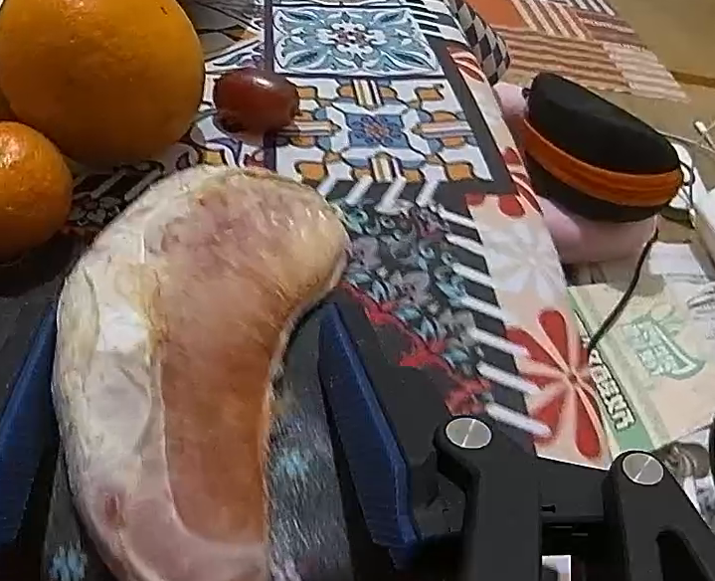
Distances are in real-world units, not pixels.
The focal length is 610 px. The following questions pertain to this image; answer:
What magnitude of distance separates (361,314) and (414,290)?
4.1 cm

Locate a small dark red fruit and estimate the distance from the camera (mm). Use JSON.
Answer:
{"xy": [256, 98], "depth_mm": 178}

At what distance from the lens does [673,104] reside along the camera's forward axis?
2.151 ft

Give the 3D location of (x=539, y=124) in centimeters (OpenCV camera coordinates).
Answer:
(13.9, -11.4, 43.2)

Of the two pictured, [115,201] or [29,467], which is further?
[115,201]

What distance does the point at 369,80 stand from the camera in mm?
218

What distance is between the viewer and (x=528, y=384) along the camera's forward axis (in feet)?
0.442

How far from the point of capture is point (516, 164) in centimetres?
19.1

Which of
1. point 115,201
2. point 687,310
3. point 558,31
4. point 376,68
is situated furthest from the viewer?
point 558,31

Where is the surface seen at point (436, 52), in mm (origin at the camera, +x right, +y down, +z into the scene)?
(35, -93, 236)

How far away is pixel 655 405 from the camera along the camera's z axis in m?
0.337

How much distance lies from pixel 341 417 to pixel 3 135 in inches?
3.94

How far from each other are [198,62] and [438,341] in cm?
9.7

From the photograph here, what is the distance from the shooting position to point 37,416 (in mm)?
86

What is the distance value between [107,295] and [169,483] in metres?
0.035

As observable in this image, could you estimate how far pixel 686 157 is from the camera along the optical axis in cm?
54.7

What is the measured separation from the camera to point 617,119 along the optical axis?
1.230 ft

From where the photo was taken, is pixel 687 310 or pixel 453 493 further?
pixel 687 310

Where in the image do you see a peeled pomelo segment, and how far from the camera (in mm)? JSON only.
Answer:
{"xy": [196, 382], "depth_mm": 97}
